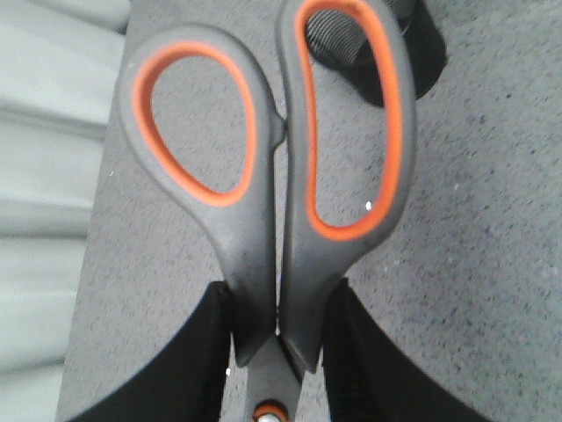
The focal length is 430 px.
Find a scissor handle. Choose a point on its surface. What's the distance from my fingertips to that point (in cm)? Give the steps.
Where the fingertips would meet: at (280, 316), depth ≈ 11.6 cm
Scissor handle: at (320, 250), depth ≈ 11.3 cm
Forward = object depth - fingertip depth = 11.3 - 11.6 = -0.3 cm
Right of the fingertips ≈ 1.1 cm
Down from the fingertips ≈ -1.8 cm
Distance = √(forward² + right² + down²) = √((-0.3)² + 1.1² + (-1.8)²) = 2.1 cm
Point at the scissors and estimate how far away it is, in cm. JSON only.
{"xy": [279, 342], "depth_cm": 12.0}
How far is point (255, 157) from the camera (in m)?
0.111
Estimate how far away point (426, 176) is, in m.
0.357
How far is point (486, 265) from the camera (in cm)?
32.4
